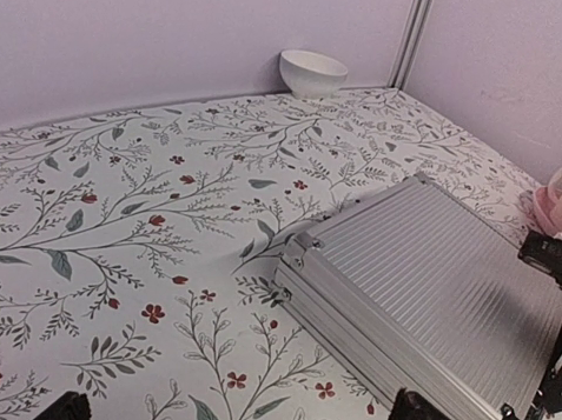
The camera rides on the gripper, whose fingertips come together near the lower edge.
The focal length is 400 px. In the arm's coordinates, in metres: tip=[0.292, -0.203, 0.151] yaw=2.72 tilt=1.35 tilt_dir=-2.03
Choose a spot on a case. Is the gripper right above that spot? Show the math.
Case: at (404, 284)
Spot straight below the gripper: below the image
Offset right in the image ≈ 0.129 m
Offset up in the image ≈ 0.135 m
Image right, in the arm's axes = (cos(yaw), sin(yaw)) = (cos(2.72), sin(2.72)) = (-0.912, 0.409)
Image up, in the arm's axes = (-sin(yaw), cos(yaw)) = (-0.409, -0.912)
Move = offset right * image right + offset up * image up = 0.129 * (-0.912, 0.409) + 0.135 * (-0.409, -0.912) = (-0.173, -0.070) m
Target = tip + move = (0.292, -0.203) + (-0.173, -0.070) = (0.119, -0.273) m
Distance to move = sqrt((-0.173)^2 + (-0.070)^2) = 0.187 m
Lined up (within 0.02 m)? 0.187 >= 0.02, so no
